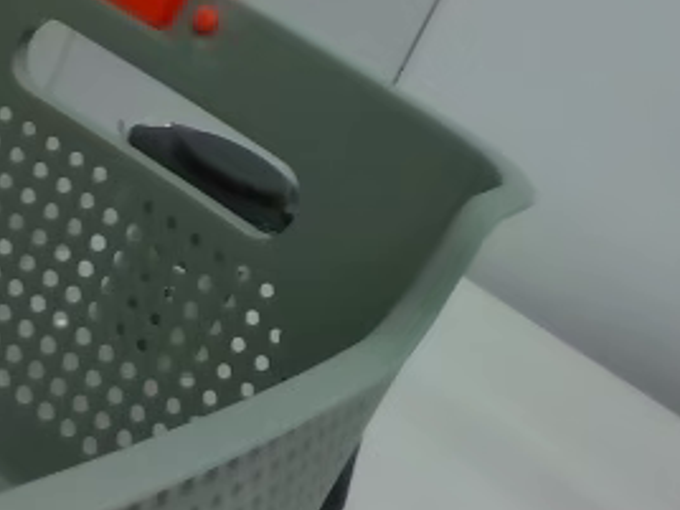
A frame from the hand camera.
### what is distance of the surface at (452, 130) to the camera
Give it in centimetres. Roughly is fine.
Roughly 45 centimetres

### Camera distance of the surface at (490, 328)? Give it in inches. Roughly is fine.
Roughly 37 inches

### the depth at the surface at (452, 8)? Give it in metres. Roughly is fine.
Roughly 0.99 metres

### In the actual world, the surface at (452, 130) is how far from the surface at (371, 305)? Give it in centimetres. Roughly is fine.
Roughly 6 centimetres

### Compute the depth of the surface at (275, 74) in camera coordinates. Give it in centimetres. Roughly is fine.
Roughly 47 centimetres

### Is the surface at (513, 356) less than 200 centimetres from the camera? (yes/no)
Yes

